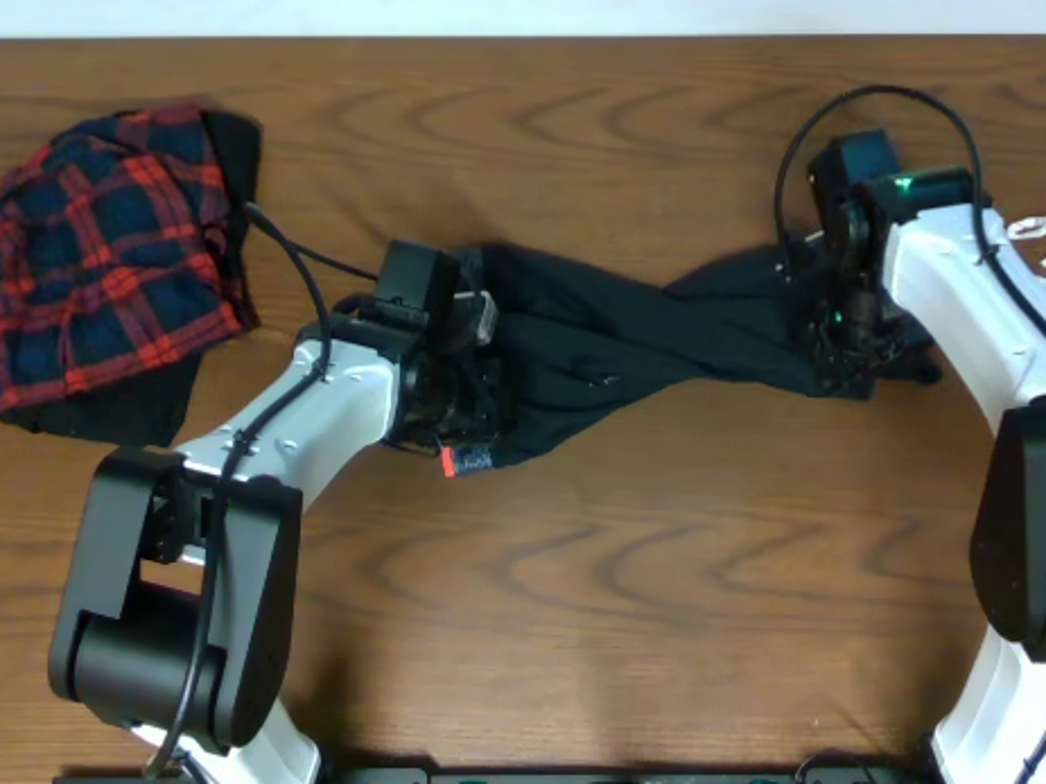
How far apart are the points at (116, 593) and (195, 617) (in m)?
0.04
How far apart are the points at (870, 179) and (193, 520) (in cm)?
50.2
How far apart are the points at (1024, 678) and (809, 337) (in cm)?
33.7
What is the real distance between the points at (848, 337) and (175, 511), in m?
0.51
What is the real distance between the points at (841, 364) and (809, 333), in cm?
3.6
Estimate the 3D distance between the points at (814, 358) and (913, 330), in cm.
8.0
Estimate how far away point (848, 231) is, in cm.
66.0
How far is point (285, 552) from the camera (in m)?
0.48
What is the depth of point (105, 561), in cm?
46.8
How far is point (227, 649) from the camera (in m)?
0.46
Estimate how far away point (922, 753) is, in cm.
71.7
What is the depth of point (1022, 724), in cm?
58.8
